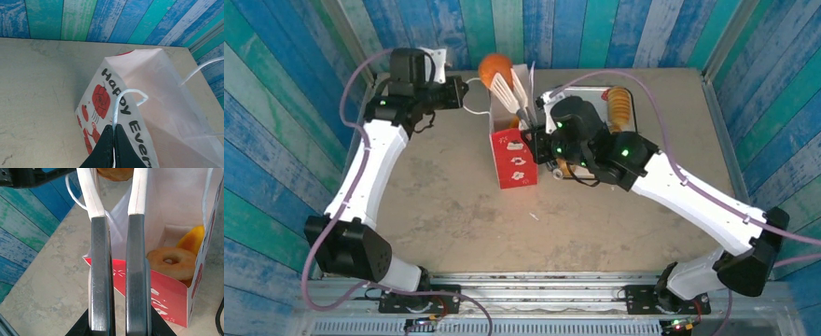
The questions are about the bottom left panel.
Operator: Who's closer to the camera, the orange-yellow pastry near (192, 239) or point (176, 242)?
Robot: orange-yellow pastry near (192, 239)
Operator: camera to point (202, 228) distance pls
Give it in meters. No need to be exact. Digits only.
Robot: 0.35
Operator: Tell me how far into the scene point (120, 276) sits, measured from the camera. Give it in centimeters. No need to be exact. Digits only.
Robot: 20
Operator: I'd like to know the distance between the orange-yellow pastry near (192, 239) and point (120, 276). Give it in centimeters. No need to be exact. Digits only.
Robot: 23
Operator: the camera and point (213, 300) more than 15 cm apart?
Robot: Yep
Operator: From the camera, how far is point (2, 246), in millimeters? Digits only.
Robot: 581
